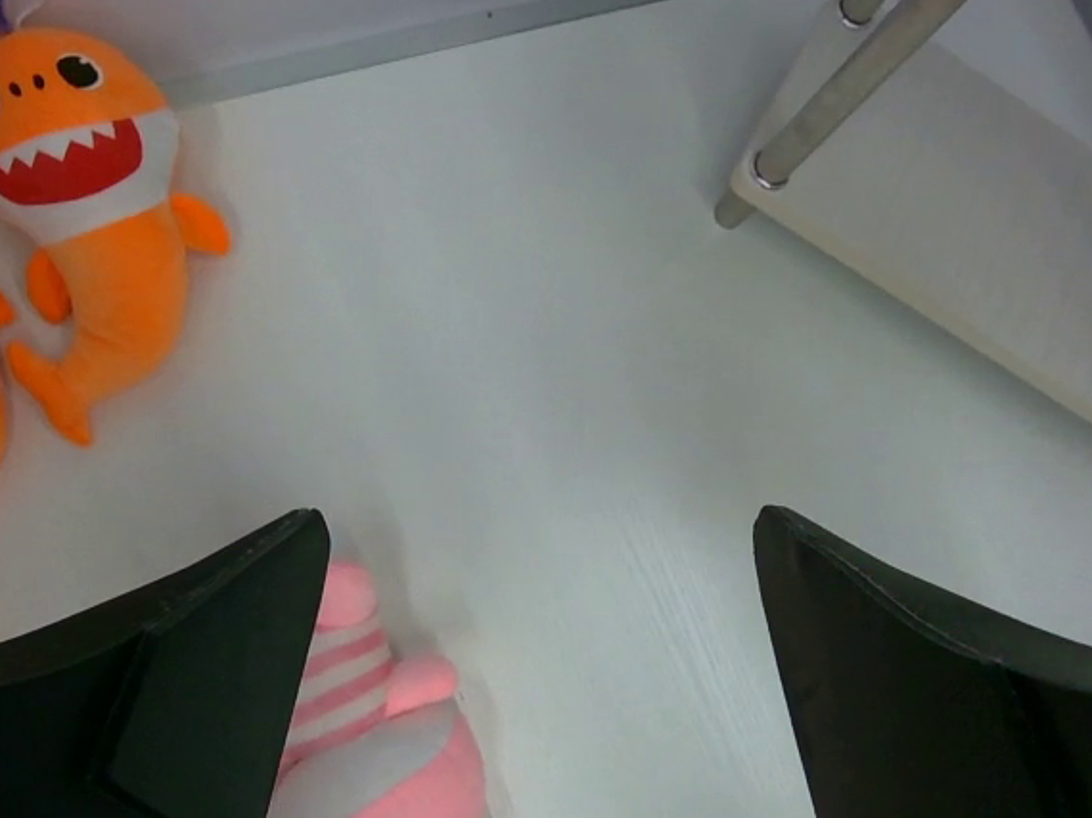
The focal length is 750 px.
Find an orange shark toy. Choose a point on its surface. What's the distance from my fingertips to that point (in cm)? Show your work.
Where the fingertips would meet: pixel (537, 528), depth ≈ 14.9 cm
Orange shark toy: pixel (60, 133), depth ≈ 39.0 cm
Forward = object depth - fingertip depth = 39.0 - 14.9 = 24.1 cm
Right of the fingertips ≈ -25.0 cm
Down from the fingertips ≈ -17.7 cm
Total distance = √(forward² + right² + down²) = √(24.1² + (-25.0)² + (-17.7)²) = 39.0 cm
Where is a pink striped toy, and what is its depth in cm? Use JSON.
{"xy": [380, 809], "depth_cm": 36.5}
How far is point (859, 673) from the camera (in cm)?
10.0
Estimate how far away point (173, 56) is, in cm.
49.0
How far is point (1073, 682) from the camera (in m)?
0.065
